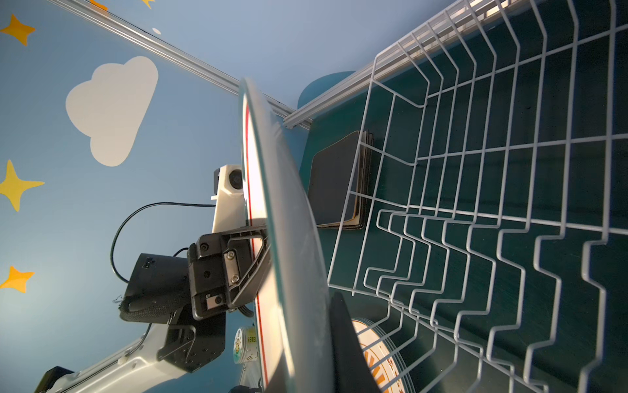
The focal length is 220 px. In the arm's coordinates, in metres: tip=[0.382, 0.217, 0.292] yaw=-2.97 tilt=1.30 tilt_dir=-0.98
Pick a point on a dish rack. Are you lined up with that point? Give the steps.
Dish rack: pixel (480, 265)
Going straight down, the gripper lands at: (539, 324)
Offset right in the picture ≈ -0.029 m
Offset up in the picture ≈ 0.060 m
Picture right, in the arm's axes = (cos(yaw), sin(yaw)) = (cos(-2.97), sin(-2.97)) = (-0.985, -0.171)
Picture up, in the arm's axes = (-sin(yaw), cos(yaw)) = (0.171, -0.985)
Move = offset right × picture right + offset up × picture up = -0.029 × (-0.985, -0.171) + 0.060 × (0.171, -0.985) = (0.039, -0.054) m
Goal = tip + move = (0.382, 0.217) + (0.039, -0.054) = (0.421, 0.163) m
Length of the move = √(0.039² + (-0.054)²) = 0.067 m
Lined up (within 0.02 m)? 0.067 ≥ 0.02, so no
